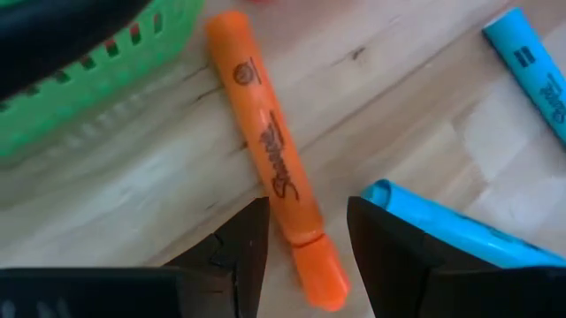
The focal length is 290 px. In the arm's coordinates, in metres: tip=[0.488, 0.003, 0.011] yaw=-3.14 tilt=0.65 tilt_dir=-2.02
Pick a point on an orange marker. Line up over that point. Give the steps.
Orange marker: at (275, 177)
Going straight down, the gripper lands at: (311, 211)
Error right in the picture: about -0.015 m
Error up in the picture: about 0.013 m
Picture right, in the arm's axes = (cos(yaw), sin(yaw)) = (cos(-3.14), sin(-3.14)) = (-1.000, -0.002)
Picture up, in the arm's axes = (-sin(yaw), cos(yaw)) = (0.002, -1.000)
Move = error right * picture right + error up * picture up = -0.015 * (-1.000, -0.002) + 0.013 * (0.002, -1.000) = (0.015, -0.013) m
New position = tip + move = (0.488, 0.003) + (0.015, -0.013) = (0.503, -0.010) m
Length of the move = sqrt(0.015^2 + (-0.013)^2) = 0.01985 m
Lined up already (within 0.02 m)? 0.01985 < 0.02, so yes
